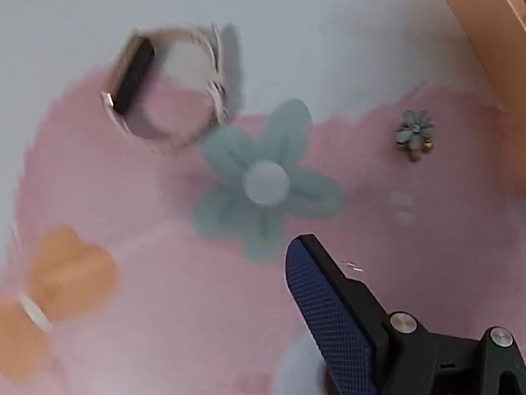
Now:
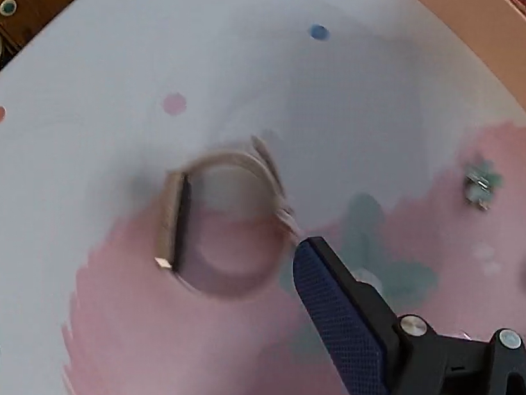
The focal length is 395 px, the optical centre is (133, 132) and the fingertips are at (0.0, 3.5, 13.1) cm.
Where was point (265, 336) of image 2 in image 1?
[177, 191]
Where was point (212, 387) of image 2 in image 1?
[121, 222]
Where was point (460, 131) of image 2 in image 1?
[415, 82]
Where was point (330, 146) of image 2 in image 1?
[281, 52]
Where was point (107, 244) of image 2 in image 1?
[80, 84]
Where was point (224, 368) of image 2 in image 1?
[136, 208]
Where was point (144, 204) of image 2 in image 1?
[115, 57]
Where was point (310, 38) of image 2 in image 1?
out of view
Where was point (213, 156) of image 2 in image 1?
[173, 29]
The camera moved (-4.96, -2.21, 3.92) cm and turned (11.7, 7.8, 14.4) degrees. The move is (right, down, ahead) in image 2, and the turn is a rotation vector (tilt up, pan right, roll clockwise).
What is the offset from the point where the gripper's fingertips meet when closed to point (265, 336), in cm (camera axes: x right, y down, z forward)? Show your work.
Same point in image 1: (177, 191)
Lens distortion: too large to triangulate
Depth by eye ≈ 14.5 cm
Right of the camera ≈ 5.6 cm
Down from the camera ≈ 8.7 cm
Offset = (right, down, depth) - fingertips = (5.6, 8.7, 14.5) - (0.0, 3.5, 13.1) = (5.6, 5.2, 1.4) cm
Between the fingers? no
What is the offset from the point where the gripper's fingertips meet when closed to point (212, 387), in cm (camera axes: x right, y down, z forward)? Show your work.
Same point in image 1: (121, 222)
Lens distortion: too large to triangulate
Depth by eye ≈ 14.2 cm
Right of the camera ≈ 3.4 cm
Down from the camera ≈ 11.0 cm
Offset = (right, down, depth) - fingertips = (3.4, 11.0, 14.2) - (0.0, 3.5, 13.1) = (3.4, 7.5, 1.1) cm
Between the fingers? no
